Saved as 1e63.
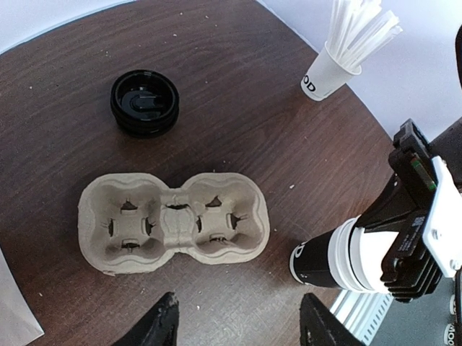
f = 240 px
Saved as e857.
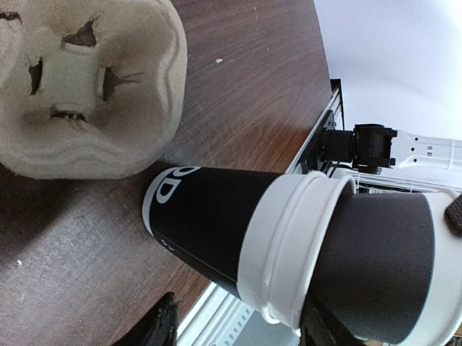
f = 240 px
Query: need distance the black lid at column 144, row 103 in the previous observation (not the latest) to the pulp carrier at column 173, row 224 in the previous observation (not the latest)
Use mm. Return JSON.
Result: {"value_mm": 165}
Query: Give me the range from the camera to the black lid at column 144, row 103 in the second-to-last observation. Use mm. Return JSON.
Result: {"value_mm": 294}
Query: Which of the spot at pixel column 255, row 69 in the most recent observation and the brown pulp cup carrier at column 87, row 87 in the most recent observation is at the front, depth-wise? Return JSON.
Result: {"value": "brown pulp cup carrier at column 87, row 87 in the most recent observation"}
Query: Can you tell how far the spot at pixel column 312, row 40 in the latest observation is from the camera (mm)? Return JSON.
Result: {"value_mm": 402}
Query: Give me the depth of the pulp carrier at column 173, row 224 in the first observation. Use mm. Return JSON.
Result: {"value_mm": 247}
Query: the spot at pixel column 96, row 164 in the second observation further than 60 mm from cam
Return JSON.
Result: {"value": true}
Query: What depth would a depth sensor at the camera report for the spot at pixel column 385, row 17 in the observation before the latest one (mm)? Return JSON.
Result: {"value_mm": 292}
